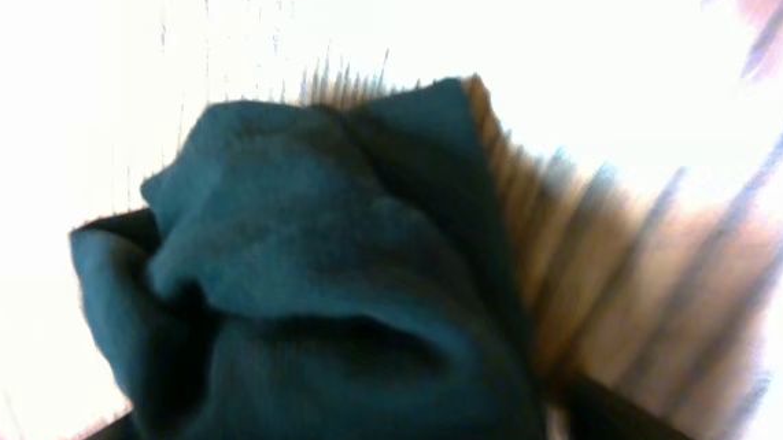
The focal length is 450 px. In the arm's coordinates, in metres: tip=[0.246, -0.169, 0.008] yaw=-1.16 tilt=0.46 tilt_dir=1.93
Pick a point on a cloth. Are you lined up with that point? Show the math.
Cloth: pixel (327, 277)
Going straight down, the gripper lands at: (430, 340)
Gap right in the picture: about -0.006 m
Gap up in the picture: about 0.034 m
Picture right, in the arm's axes = (cos(yaw), sin(yaw)) = (cos(-1.16), sin(-1.16)) = (0.399, -0.917)
Picture up, in the arm's axes = (-sin(yaw), cos(yaw)) = (0.917, 0.399)
Move = gap right * picture right + gap up * picture up = -0.006 * (0.399, -0.917) + 0.034 * (0.917, 0.399) = (0.029, 0.019) m
New position = tip + move = (0.246, -0.169) + (0.029, 0.019) = (0.275, -0.150) m
Distance to move = sqrt(0.029^2 + 0.019^2) = 0.035 m
Lined up (within 0.02 m)? 0.035 >= 0.02, so no
